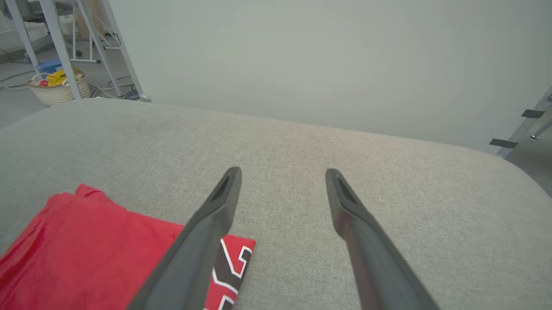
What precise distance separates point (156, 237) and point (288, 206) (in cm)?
14.7

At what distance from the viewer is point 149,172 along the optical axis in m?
0.305

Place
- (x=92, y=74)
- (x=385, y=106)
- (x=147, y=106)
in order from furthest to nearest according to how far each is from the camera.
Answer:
(x=92, y=74) → (x=385, y=106) → (x=147, y=106)

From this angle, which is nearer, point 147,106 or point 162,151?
point 162,151

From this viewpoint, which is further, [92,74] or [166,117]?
[92,74]

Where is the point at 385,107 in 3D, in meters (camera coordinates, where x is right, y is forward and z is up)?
(0.301, 0.571, 0.127)

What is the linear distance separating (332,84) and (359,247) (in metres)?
0.568

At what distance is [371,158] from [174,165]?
313 millimetres

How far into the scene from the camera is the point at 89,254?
18.4 cm

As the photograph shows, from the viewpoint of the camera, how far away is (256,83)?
641mm

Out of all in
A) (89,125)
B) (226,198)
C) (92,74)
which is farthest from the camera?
(92,74)

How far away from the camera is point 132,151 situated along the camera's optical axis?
1.124ft

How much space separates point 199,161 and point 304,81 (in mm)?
398

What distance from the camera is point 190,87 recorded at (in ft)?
2.379

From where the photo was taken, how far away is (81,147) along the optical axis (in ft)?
1.153

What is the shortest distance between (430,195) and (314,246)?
188 mm

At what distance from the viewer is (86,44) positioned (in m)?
2.238

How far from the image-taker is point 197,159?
32.8 centimetres

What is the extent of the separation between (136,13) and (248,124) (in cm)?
54.3

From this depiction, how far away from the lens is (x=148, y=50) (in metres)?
0.683

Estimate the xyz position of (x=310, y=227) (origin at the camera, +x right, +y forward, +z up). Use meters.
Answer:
(0.041, 0.243, -0.086)

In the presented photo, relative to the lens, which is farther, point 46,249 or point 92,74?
point 92,74

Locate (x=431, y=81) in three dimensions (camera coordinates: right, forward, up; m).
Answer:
(0.380, 0.500, 0.176)
